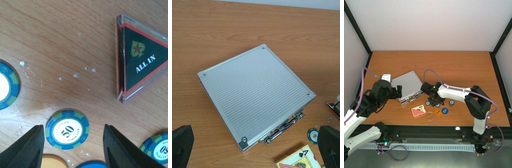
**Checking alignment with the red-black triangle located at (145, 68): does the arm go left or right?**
right

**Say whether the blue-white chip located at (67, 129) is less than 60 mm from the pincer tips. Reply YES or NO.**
YES

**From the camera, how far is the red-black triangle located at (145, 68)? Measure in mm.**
113

